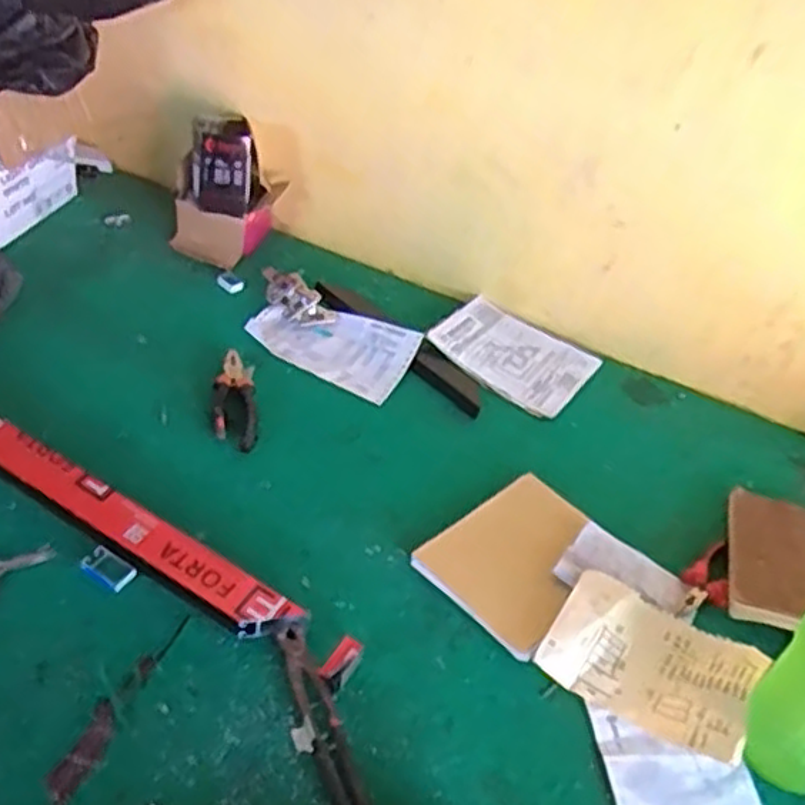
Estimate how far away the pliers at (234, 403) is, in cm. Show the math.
Edge pixels: (238, 352), (238, 448)
Physical span parallel to the image plane ≈ 12.5 cm
Span in pixels = 448 - 352 = 96 px
Focal length ≈ 850 px
Depth = focal length * physical span / span in pixels = 850 * 12.5 / 96 = 110.7 cm
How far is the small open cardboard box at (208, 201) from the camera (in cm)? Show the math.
Edge pixels: (229, 119), (229, 269)
Physical span parallel to the image plane ≈ 23.6 cm
Span in pixels = 269 - 119 = 150 px
Depth = focal length * physical span / span in pixels = 850 * 23.6 / 150 = 133.7 cm
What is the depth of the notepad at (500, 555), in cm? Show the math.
Edge pixels: (412, 551), (531, 658)
Physical span parallel to the image plane ≈ 17.9 cm
Span in pixels = sqrt((531 - 412)^2 + (658 - 551)^2) = 160 px
Depth = focal length * physical span / span in pixels = 850 * 17.9 / 160 = 95.1 cm
